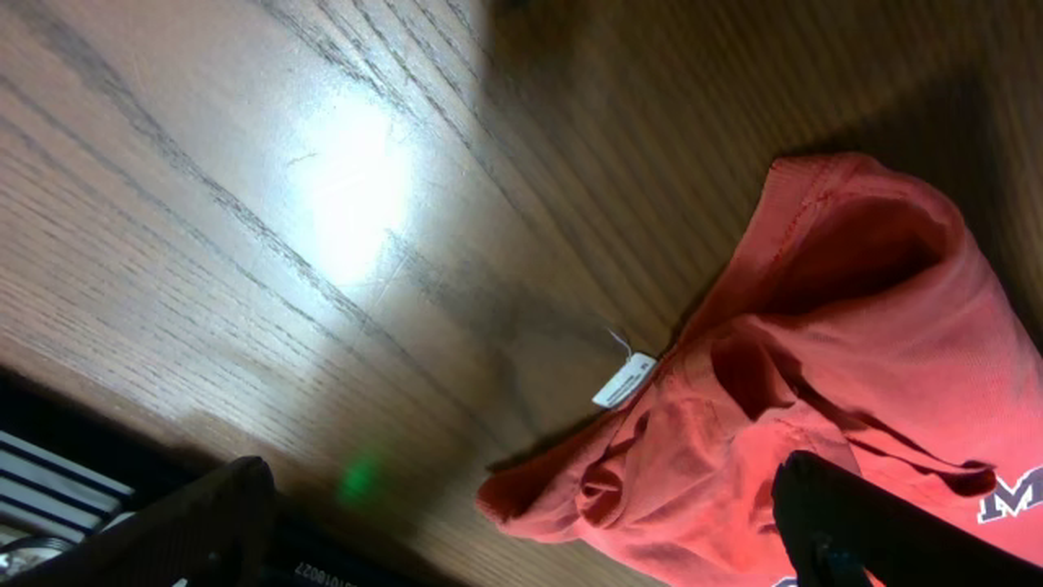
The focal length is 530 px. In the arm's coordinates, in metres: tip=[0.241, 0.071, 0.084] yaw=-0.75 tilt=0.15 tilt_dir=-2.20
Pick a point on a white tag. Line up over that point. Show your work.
White tag: at (639, 366)
Going straight down, the gripper lands at: (518, 230)
Offset right in the picture ≈ 0.048 m
Offset up in the picture ≈ -0.060 m
Picture right, in the arm's axes = (cos(yaw), sin(yaw)) = (cos(-0.75), sin(-0.75)) = (0.732, -0.682)
Picture up, in the arm's axes = (-sin(yaw), cos(yaw)) = (0.682, 0.732)
Move = offset right × picture right + offset up × picture up = 0.048 × (0.732, -0.682) + (-0.060) × (0.682, 0.732) = (-0.006, -0.077) m
New position = tip + move = (0.241, 0.071) + (-0.006, -0.077) = (0.235, -0.006) m
Length of the move = √((-0.006)² + (-0.077)²) = 0.077 m
Lined up before moving (within 0.02 m)? 0.077 ≥ 0.02, so no
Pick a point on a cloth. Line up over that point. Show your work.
Cloth: at (853, 356)
Going straight down, the gripper lands at: (518, 230)
Offset right in the picture ≈ 0.111 m
Offset up in the picture ≈ -0.032 m
Picture right, in the arm's axes = (cos(yaw), sin(yaw)) = (cos(-0.75), sin(-0.75)) = (0.732, -0.682)
Picture up, in the arm's axes = (-sin(yaw), cos(yaw)) = (0.682, 0.732)
Move = offset right × picture right + offset up × picture up = 0.111 × (0.732, -0.682) + (-0.032) × (0.682, 0.732) = (0.059, -0.099) m
New position = tip + move = (0.241, 0.071) + (0.059, -0.099) = (0.300, -0.028) m
Length of the move = √(0.059² + (-0.099)²) = 0.115 m
Lined up before moving (within 0.02 m)? 0.115 ≥ 0.02, so no
